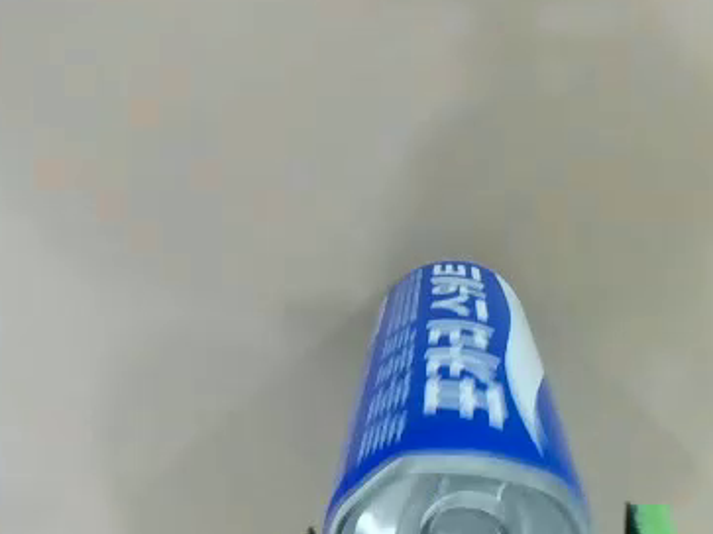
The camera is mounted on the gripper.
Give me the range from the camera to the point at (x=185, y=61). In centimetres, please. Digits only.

23.3

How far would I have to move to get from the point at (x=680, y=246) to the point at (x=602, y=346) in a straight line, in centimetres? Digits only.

4.5

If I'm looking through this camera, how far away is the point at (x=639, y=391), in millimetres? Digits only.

241

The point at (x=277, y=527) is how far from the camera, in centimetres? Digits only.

27.2

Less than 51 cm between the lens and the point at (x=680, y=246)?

Yep.

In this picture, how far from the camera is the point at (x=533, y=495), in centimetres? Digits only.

12.5

